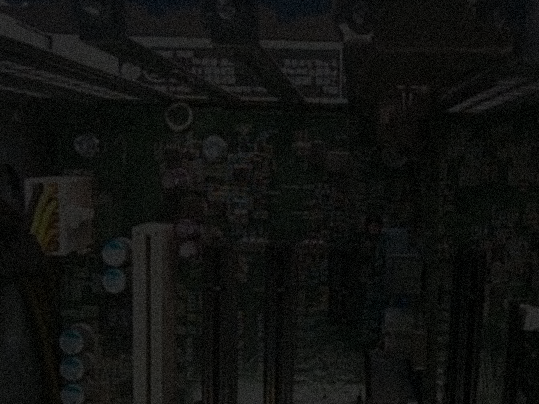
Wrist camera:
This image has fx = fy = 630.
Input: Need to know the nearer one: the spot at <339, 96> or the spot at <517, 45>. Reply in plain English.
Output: The spot at <517, 45> is nearer.
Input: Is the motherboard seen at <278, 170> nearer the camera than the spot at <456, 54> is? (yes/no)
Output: no
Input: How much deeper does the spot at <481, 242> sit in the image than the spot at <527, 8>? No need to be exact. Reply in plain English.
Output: Roughly 108 mm farther from the camera.
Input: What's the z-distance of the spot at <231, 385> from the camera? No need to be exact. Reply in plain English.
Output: I'd say 213 mm.
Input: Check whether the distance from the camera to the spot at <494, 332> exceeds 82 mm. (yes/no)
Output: yes
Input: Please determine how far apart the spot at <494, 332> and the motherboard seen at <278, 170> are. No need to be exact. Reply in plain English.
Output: Around 90 mm, point to point.
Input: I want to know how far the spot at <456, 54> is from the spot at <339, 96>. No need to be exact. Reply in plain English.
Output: Around 95 mm, point to point.
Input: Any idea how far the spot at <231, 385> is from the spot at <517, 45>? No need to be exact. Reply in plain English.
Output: Close to 155 mm.
